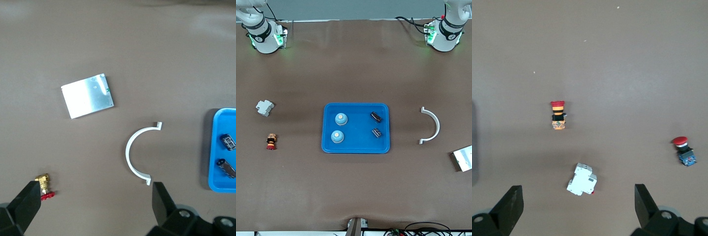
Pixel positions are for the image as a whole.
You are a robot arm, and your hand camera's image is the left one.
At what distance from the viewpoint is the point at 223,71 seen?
2.004 feet

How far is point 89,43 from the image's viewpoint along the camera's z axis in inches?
22.76

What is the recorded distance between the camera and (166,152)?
24.16 inches

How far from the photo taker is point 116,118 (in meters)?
0.597

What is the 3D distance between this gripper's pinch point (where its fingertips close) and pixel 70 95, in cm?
41.7

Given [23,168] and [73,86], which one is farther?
[23,168]

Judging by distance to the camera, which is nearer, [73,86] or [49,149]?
[73,86]

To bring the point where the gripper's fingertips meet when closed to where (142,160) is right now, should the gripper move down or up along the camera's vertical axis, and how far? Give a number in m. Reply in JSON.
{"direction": "down", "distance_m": 0.073}

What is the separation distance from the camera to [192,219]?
0.101 meters

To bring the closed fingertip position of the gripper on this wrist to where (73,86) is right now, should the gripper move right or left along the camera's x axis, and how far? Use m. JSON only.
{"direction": "left", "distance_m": 0.110}

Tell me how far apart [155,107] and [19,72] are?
1.420 ft

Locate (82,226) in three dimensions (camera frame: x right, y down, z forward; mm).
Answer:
(-118, 357, 610)

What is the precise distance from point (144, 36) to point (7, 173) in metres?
0.606

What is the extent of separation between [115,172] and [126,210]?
13.2cm

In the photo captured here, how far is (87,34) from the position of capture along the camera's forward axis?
0.576 m

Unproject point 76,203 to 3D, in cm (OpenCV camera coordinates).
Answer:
(-13.6, 27.6, 60.4)

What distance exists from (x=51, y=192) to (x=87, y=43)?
47.8 centimetres

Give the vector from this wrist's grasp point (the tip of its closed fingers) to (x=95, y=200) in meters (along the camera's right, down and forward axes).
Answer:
(-0.054, 0.202, 0.445)

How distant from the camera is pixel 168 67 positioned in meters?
0.599

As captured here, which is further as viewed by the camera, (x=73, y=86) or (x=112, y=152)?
(x=112, y=152)

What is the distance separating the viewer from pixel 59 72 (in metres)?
0.577

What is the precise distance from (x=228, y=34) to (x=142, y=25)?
0.270 metres

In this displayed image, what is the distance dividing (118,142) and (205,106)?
0.298 m

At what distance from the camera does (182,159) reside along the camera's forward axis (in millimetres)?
619

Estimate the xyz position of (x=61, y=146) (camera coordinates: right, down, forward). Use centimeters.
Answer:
(-17.9, 8.9, 59.1)
